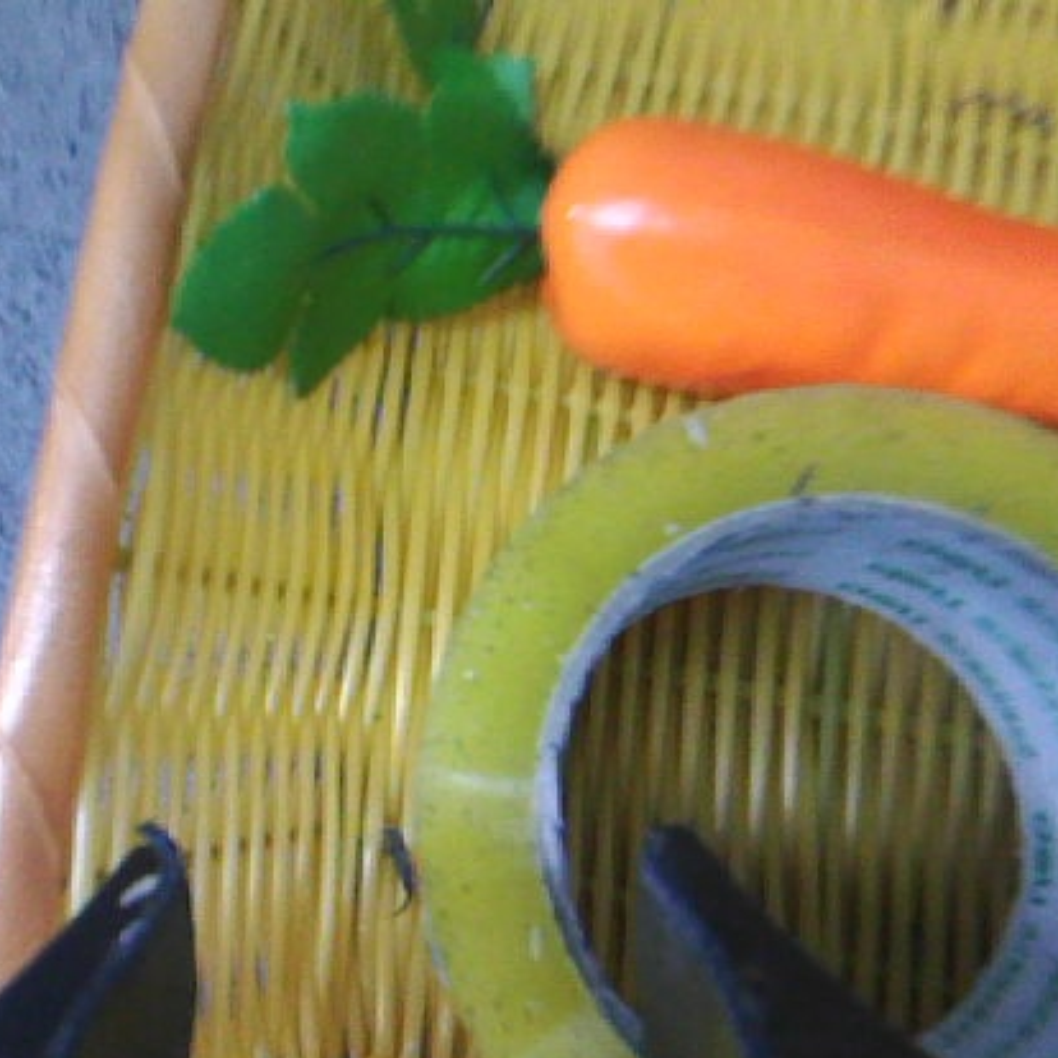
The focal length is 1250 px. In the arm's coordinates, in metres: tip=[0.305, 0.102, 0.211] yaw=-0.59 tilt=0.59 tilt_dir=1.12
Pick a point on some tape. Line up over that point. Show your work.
Tape: at (934, 512)
Where the gripper would land: (436, 914)
Error right in the image: about 0.066 m
Error up in the image: about 0.049 m
Image right, in the arm's axes = (cos(yaw), sin(yaw)) = (cos(-0.59), sin(-0.59)) = (0.831, -0.556)
Image up, in the arm's axes = (-sin(yaw), cos(yaw)) = (0.556, 0.831)
Move = error right * image right + error up * image up = 0.066 * (0.831, -0.556) + 0.049 * (0.556, 0.831) = (0.082, 0.004) m
Goal = tip + move = (0.305, 0.102) + (0.082, 0.004) = (0.387, 0.106) m
Distance to move = sqrt(0.082^2 + 0.004^2) = 0.082 m
Lined up to begin with (within 0.02 m)? 0.082 >= 0.02, so no
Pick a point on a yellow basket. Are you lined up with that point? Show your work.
Yellow basket: at (251, 560)
Where the gripper would land: (436, 914)
Error right in the image: about -0.028 m
Error up in the image: about 0.052 m
Image right, in the arm's axes = (cos(yaw), sin(yaw)) = (cos(-0.59), sin(-0.59)) = (0.831, -0.556)
Image up, in the arm's axes = (-sin(yaw), cos(yaw)) = (0.556, 0.831)
Move = error right * image right + error up * image up = -0.028 * (0.831, -0.556) + 0.052 * (0.556, 0.831) = (0.006, 0.059) m
Goal = tip + move = (0.305, 0.102) + (0.006, 0.059) = (0.311, 0.161) m
Distance to move = sqrt(0.006^2 + 0.059^2) = 0.059 m
Lined up (within 0.02 m)? 0.059 >= 0.02, so no
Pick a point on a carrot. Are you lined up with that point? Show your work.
Carrot: at (716, 261)
Where the gripper would land: (436, 914)
Error right in the image: about 0.044 m
Error up in the image: about 0.092 m
Image right, in the arm's axes = (cos(yaw), sin(yaw)) = (cos(-0.59), sin(-0.59)) = (0.831, -0.556)
Image up, in the arm's axes = (-sin(yaw), cos(yaw)) = (0.556, 0.831)
Move = error right * image right + error up * image up = 0.044 * (0.831, -0.556) + 0.092 * (0.556, 0.831) = (0.088, 0.052) m
Goal = tip + move = (0.305, 0.102) + (0.088, 0.052) = (0.393, 0.154) m
Distance to move = sqrt(0.088^2 + 0.052^2) = 0.102 m
Lined up (within 0.02 m)? 0.102 >= 0.02, so no
